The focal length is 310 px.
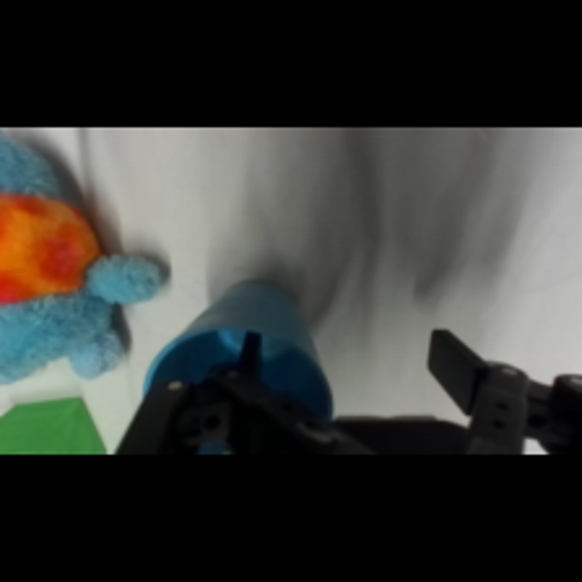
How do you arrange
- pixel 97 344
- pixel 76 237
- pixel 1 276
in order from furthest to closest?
pixel 97 344 → pixel 76 237 → pixel 1 276

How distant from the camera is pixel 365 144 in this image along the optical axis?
0.537ft

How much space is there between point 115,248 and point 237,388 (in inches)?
5.51

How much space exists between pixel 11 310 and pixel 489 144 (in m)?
0.242

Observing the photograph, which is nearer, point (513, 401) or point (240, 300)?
point (513, 401)

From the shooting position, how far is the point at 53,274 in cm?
14.7

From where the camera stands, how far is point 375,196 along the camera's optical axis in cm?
17.2

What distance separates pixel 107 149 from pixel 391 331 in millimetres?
195

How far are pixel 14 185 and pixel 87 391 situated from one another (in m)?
0.150

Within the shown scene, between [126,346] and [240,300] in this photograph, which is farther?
[126,346]

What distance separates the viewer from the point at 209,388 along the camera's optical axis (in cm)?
10.6

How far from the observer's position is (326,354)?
20.8cm

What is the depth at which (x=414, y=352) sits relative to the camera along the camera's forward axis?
205 mm

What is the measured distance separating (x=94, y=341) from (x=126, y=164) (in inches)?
4.06

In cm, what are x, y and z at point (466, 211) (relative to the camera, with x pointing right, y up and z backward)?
(9.6, 4.6, -17.3)

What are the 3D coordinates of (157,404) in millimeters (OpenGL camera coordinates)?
(-39, -32, -92)

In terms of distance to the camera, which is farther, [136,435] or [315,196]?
[315,196]

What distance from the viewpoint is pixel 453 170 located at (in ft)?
0.545

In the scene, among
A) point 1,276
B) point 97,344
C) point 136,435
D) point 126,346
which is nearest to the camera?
point 136,435

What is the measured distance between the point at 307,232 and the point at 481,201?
9.6 cm

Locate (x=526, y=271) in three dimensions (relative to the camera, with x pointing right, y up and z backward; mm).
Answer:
(137, 14, -184)

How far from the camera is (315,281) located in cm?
19.1

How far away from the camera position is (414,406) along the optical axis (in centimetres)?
22.0
